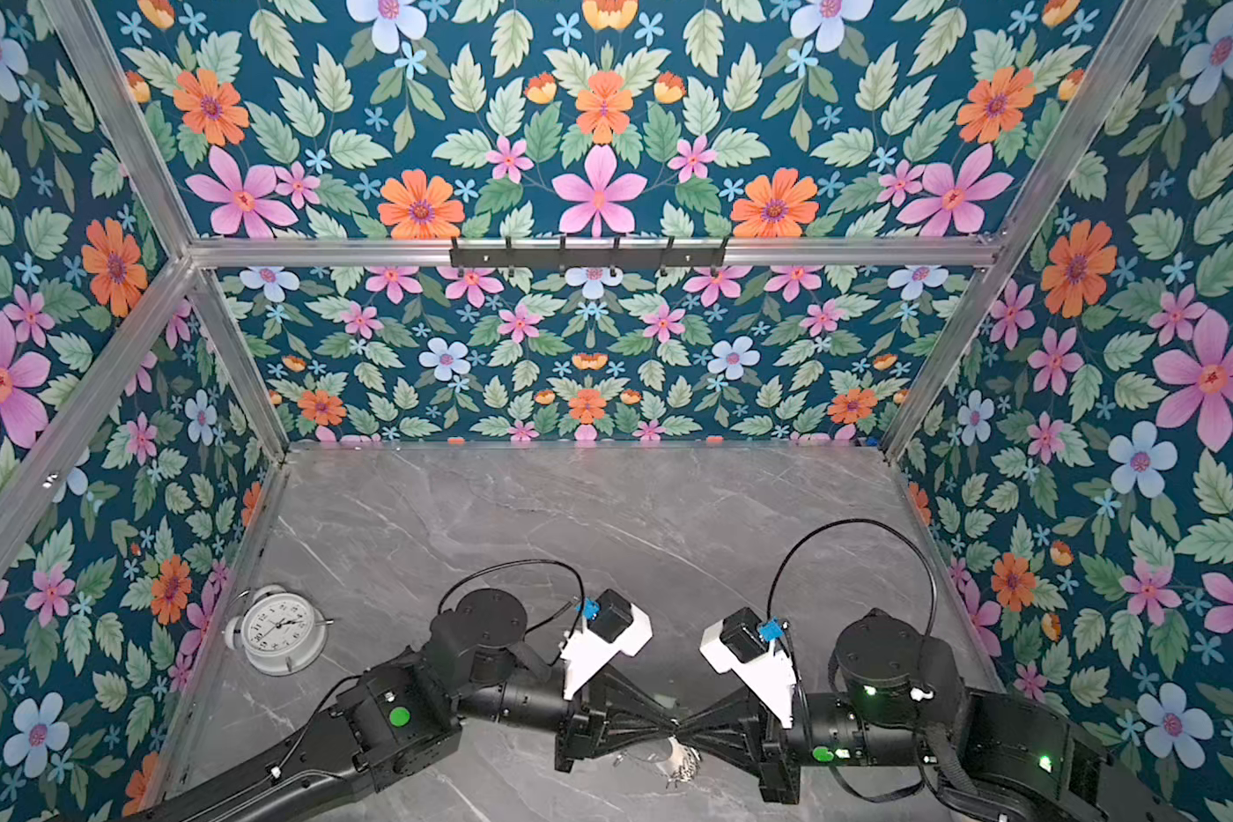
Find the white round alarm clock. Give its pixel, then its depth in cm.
(279, 631), 94.2 cm
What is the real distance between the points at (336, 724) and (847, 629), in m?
0.393
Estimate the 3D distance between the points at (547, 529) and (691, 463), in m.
0.310
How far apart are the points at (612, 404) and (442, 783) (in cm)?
70.7
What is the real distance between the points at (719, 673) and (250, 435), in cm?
100.7
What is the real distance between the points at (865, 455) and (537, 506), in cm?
63.7
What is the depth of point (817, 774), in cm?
85.2
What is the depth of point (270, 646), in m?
0.927
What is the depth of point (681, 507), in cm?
114.0
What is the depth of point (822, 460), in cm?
121.8
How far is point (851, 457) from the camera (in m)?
1.227
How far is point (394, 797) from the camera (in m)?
0.835
